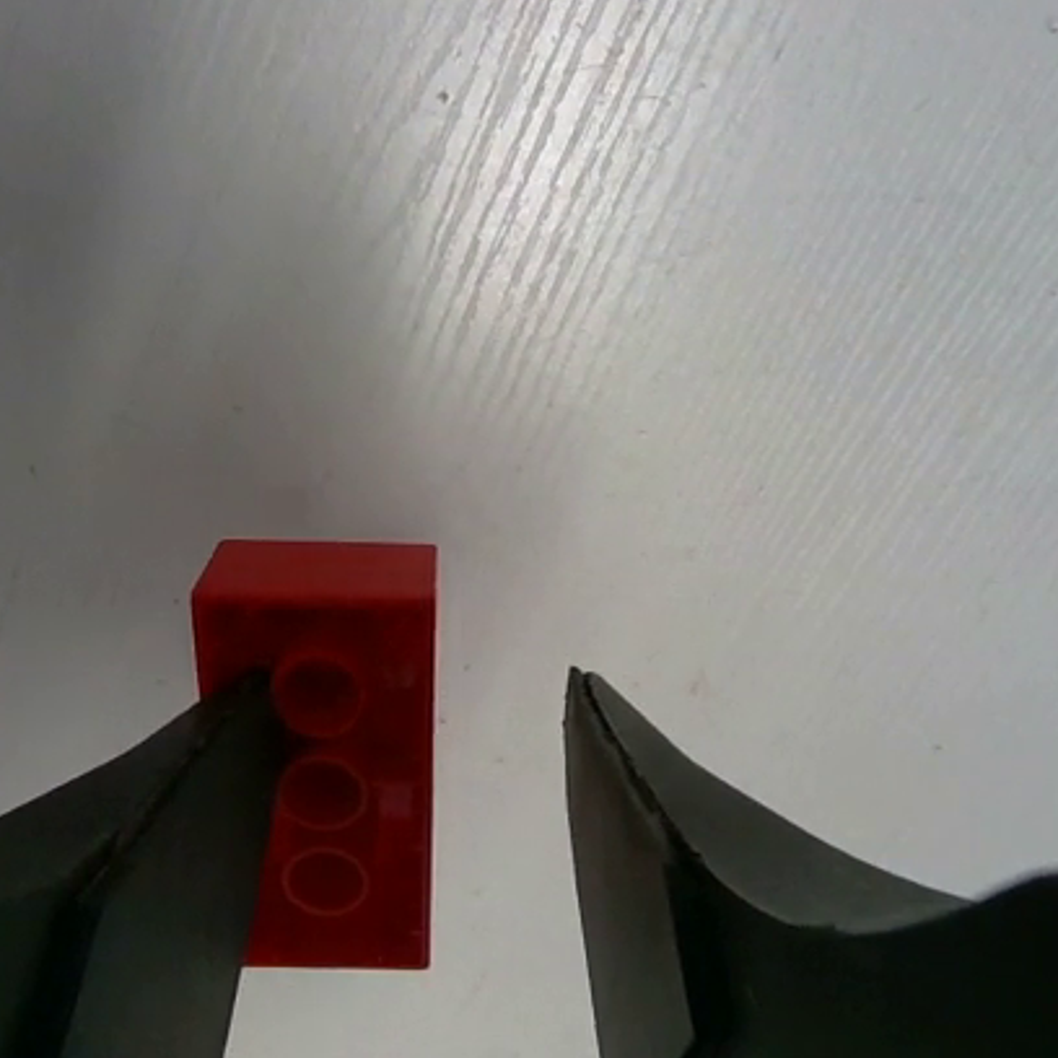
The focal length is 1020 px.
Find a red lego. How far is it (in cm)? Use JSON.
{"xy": [338, 618], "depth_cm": 13.4}
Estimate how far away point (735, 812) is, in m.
0.093
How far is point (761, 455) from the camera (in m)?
0.207
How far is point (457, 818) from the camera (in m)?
0.234
